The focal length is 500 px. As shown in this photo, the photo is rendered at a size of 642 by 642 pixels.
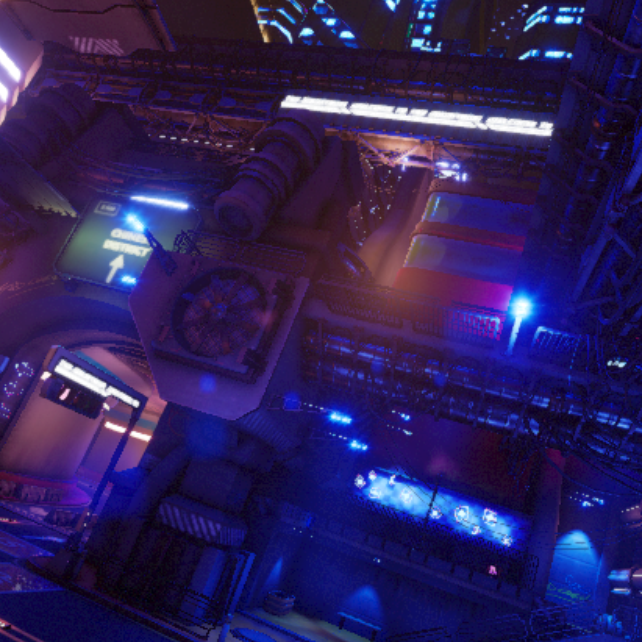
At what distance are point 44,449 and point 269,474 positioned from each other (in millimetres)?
19797

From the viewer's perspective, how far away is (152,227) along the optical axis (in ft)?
95.5

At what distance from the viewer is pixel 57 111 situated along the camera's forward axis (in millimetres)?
33439

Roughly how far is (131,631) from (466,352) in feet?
47.2

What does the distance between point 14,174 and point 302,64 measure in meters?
35.9

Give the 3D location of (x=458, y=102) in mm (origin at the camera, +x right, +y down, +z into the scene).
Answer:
(13079, -20243, 49503)

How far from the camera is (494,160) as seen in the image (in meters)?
46.2

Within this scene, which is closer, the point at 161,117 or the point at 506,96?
the point at 506,96

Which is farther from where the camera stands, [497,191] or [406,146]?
[406,146]

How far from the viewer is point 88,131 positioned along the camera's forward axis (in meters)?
35.4

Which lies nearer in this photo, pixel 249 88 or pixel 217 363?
pixel 217 363

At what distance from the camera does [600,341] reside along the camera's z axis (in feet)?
47.3

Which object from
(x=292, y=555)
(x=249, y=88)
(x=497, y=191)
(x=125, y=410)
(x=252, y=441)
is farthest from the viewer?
(x=125, y=410)

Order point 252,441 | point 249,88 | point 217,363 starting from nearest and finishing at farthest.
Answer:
point 217,363 → point 252,441 → point 249,88

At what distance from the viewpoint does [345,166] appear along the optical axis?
32832mm

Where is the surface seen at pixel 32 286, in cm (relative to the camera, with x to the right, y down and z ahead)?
(-1660, -178, 3000)

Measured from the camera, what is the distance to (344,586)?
2645 cm

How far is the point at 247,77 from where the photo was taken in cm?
5668

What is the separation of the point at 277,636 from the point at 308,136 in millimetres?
24714

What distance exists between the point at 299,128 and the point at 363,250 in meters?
24.9

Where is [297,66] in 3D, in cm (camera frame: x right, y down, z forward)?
(-224, -2561, 5493)

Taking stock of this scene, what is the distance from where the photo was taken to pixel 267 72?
5430 cm

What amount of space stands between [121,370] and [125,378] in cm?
218
